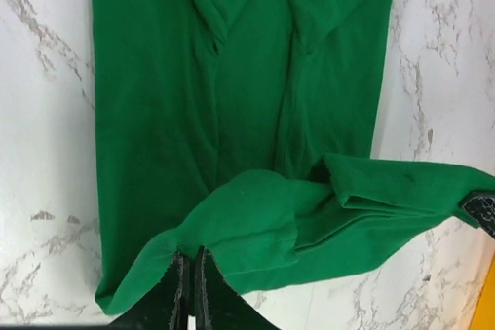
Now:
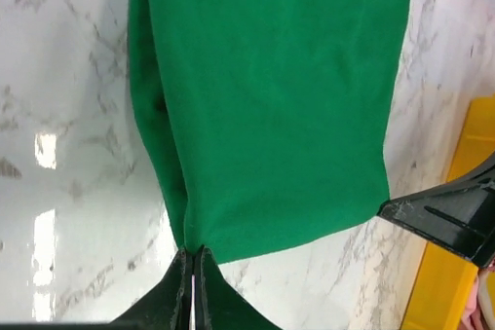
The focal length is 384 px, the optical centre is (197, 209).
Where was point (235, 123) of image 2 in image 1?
hidden
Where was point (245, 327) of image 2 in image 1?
on the gripper
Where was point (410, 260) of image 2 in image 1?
out of view
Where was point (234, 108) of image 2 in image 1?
hidden
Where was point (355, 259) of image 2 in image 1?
out of view
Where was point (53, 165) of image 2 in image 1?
out of view
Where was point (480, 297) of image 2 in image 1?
out of view
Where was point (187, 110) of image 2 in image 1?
hidden
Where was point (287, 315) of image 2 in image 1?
out of view
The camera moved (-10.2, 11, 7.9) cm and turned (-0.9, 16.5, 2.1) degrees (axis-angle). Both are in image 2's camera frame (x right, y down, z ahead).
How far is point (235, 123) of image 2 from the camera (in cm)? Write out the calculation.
Same point in image 1: hidden, so can't triangulate
Estimated depth ≈ 21.7 cm
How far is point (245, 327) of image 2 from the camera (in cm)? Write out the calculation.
Same point in image 1: it moves with the camera, so can't triangulate
Estimated depth ≈ 7.5 cm
